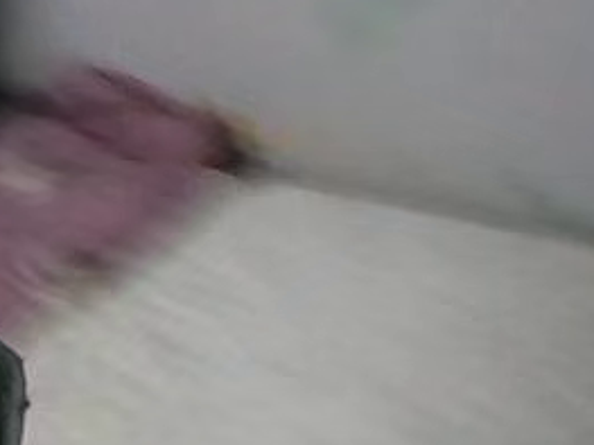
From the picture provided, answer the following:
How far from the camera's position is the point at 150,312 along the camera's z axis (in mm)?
1028

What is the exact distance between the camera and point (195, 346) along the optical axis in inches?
37.97

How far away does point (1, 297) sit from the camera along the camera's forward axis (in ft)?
3.231

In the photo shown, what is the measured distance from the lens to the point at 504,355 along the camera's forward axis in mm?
992

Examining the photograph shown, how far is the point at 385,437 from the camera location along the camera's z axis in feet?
2.754

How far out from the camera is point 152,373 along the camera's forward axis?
0.907 m

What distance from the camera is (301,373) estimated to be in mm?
927

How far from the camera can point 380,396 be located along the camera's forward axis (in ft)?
2.962
